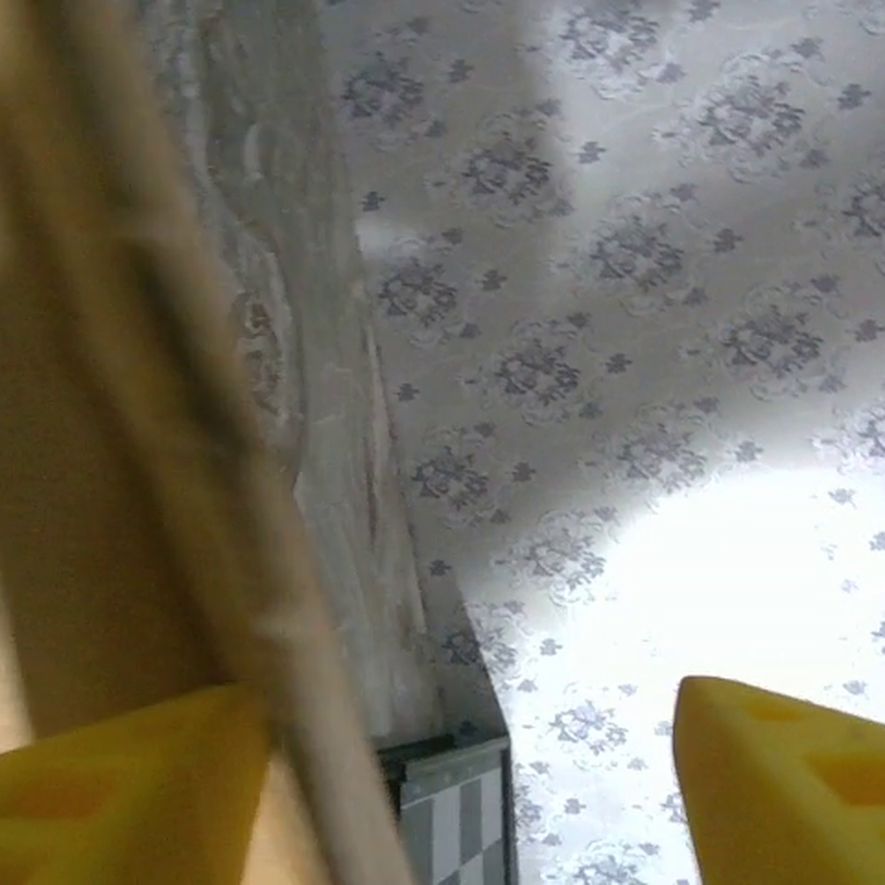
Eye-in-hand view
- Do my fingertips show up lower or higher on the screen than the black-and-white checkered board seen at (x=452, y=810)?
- higher
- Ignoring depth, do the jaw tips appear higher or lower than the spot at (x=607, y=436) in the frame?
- lower
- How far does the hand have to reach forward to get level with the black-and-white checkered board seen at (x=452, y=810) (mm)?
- 188 mm
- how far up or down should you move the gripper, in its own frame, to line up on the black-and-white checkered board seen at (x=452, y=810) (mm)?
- 261 mm down
